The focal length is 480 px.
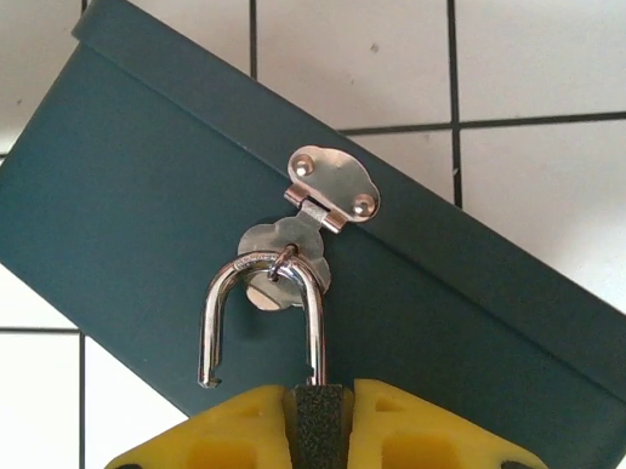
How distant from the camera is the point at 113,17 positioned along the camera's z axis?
0.120m

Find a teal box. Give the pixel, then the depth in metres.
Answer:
(137,219), 0.118 metres

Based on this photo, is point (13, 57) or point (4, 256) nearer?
point (4, 256)

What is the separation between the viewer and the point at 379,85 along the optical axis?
236mm

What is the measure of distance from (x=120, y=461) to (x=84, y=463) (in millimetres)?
233

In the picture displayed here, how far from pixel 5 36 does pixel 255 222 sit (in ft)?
0.844

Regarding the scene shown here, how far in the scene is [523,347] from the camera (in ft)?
0.347

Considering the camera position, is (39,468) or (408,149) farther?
(39,468)

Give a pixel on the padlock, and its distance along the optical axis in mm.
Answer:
[319, 444], 73 mm

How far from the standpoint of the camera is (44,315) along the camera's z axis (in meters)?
0.263

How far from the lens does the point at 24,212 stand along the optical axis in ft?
0.403

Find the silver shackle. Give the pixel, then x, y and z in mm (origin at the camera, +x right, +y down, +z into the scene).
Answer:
(314, 326), at (0, 18, 96)

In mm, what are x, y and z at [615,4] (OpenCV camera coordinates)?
(138, -105, 218)

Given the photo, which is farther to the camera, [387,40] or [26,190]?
[387,40]

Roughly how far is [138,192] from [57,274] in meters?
0.030

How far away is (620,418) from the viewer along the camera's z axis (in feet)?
0.346

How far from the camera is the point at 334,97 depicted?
239 millimetres

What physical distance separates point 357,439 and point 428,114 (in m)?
0.190

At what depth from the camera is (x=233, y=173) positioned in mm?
117

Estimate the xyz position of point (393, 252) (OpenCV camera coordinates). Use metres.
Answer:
(0.018, 0.004, 0.109)
